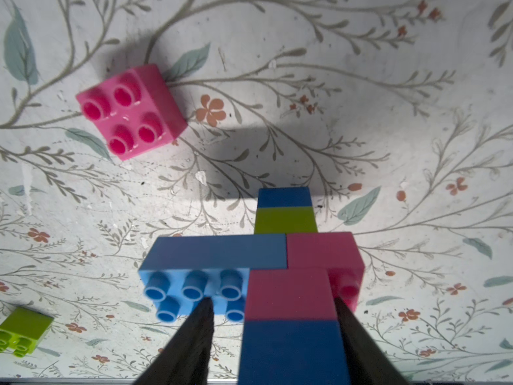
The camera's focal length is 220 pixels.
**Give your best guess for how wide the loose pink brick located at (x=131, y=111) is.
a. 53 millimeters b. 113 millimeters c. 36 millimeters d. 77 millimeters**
c

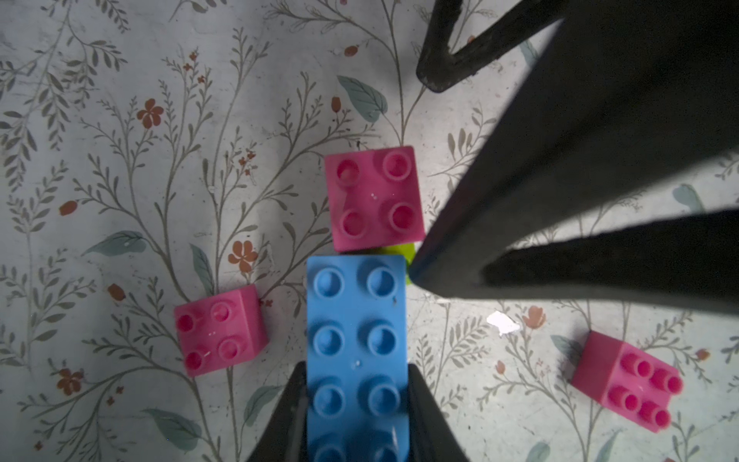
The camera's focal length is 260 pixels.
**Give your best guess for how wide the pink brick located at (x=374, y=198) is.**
31 millimeters

